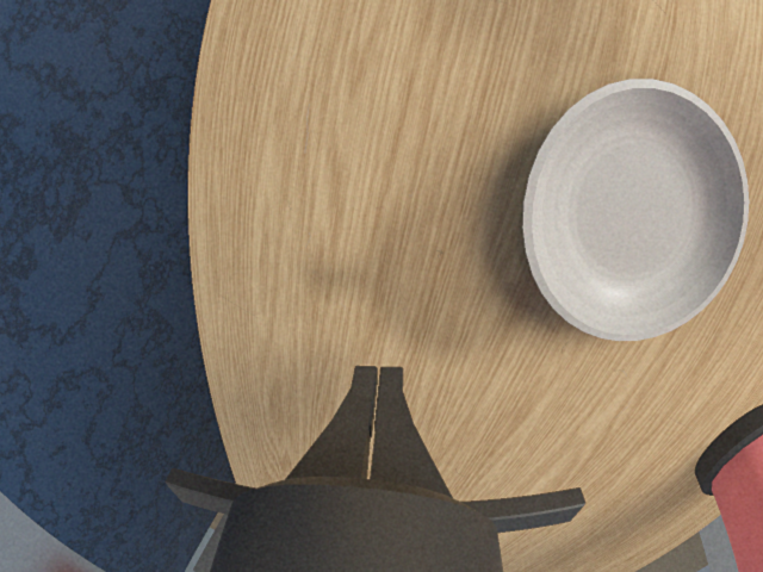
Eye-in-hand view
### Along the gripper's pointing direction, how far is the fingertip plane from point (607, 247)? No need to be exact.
0.02 m

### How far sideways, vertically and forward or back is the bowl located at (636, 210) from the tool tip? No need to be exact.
right: 0.10 m, up: 0.06 m and forward: 0.02 m

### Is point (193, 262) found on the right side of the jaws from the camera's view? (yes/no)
no

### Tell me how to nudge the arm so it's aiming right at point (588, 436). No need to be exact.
right: 0.12 m and down: 0.07 m

